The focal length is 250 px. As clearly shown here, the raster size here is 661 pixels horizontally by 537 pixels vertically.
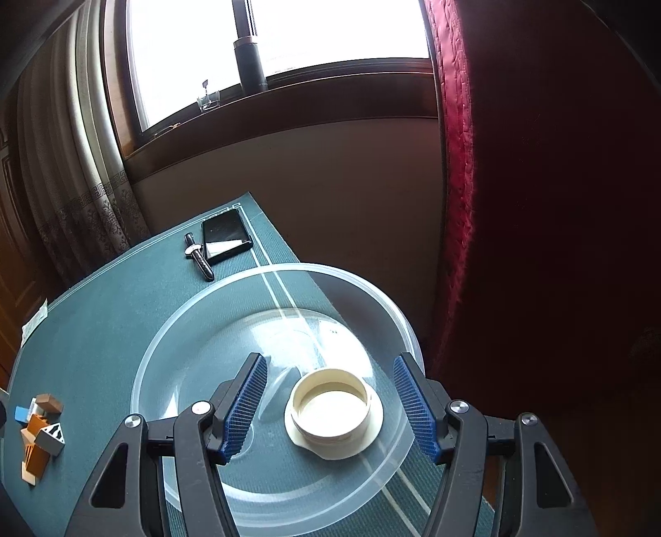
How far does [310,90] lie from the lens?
446 mm

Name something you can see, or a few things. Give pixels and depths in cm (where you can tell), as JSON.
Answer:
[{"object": "cream cap", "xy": [333, 413], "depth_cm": 14.9}, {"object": "clear bowl", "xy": [186, 330]}]

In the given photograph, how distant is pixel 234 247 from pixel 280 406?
0.244m

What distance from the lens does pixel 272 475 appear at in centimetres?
13.3

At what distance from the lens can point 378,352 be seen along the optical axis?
0.191 m

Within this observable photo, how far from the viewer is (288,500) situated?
0.119 meters

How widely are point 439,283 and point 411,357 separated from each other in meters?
0.505

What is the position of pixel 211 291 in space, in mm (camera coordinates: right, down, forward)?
(-121, 0, 234)

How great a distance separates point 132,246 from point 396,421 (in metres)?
1.037

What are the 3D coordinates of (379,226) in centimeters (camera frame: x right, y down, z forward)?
(12.4, -17.2, 65.4)

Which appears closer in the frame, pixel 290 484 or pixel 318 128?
pixel 290 484

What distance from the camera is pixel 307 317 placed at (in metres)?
0.236

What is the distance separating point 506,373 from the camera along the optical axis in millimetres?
476

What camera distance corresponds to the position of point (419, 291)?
0.769 m

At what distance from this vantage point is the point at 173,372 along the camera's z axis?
0.193 metres

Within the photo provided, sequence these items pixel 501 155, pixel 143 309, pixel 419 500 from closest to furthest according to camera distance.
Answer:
pixel 419 500
pixel 501 155
pixel 143 309

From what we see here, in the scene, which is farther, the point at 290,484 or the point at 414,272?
the point at 414,272

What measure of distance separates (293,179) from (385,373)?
569 millimetres
